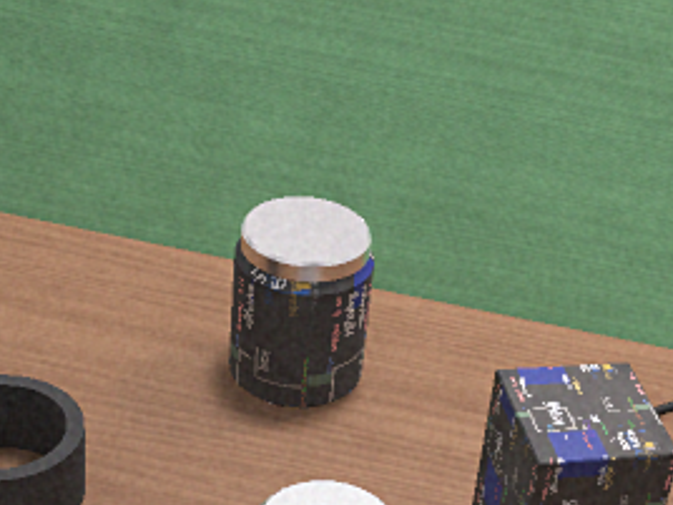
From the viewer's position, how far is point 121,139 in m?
1.51

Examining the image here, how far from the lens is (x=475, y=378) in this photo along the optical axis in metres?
1.06

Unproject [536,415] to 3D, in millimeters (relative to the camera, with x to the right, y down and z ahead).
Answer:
(89, 72, 696)

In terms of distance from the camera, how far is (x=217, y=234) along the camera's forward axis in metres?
1.54

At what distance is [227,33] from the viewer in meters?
1.43

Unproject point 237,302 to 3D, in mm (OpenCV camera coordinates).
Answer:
(-62, 32, 999)

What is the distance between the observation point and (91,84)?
1488 mm

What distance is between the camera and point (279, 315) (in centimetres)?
97.5

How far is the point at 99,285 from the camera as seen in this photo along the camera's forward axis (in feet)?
3.67

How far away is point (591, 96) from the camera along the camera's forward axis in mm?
1373

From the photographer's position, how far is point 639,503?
2.276 feet
